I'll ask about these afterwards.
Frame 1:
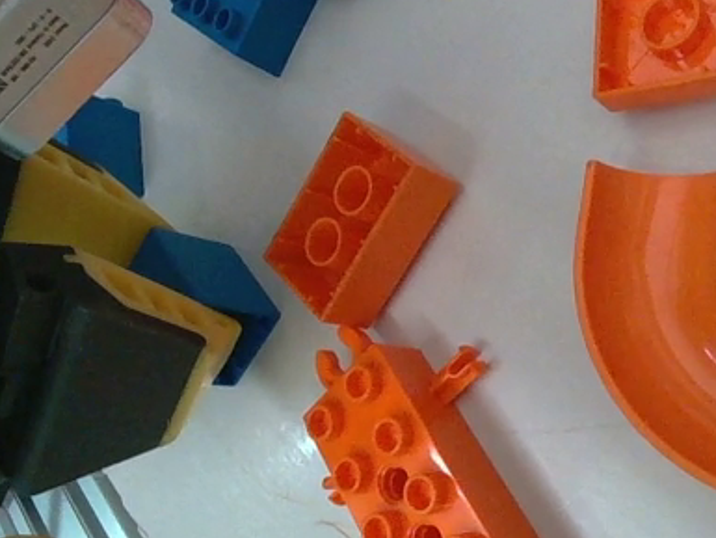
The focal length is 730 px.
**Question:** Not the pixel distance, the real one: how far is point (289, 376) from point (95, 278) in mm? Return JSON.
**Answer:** {"value_mm": 74}

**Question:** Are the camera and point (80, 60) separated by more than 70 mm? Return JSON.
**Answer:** {"value": true}

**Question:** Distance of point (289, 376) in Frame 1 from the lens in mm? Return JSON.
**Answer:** {"value_mm": 229}

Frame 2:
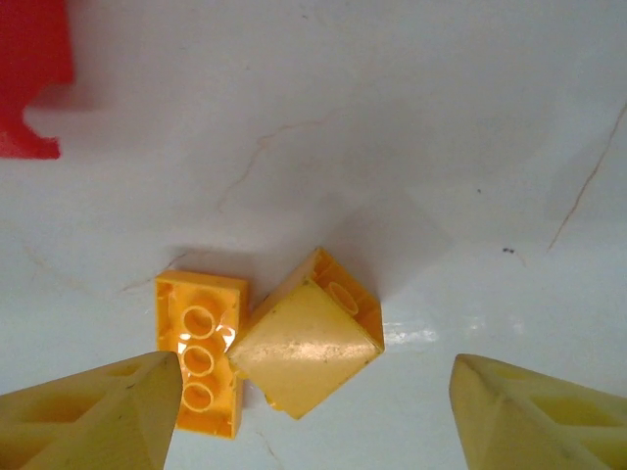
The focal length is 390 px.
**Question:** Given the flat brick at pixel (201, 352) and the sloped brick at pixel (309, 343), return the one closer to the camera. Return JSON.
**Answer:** {"value": "sloped brick"}

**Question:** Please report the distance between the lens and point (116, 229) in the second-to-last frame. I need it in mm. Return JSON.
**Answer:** {"value_mm": 234}

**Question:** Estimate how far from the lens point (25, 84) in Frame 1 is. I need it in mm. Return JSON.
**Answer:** {"value_mm": 154}

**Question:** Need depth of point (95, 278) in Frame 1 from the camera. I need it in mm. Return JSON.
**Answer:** {"value_mm": 175}

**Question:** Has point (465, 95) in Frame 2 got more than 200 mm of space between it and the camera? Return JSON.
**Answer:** {"value": false}

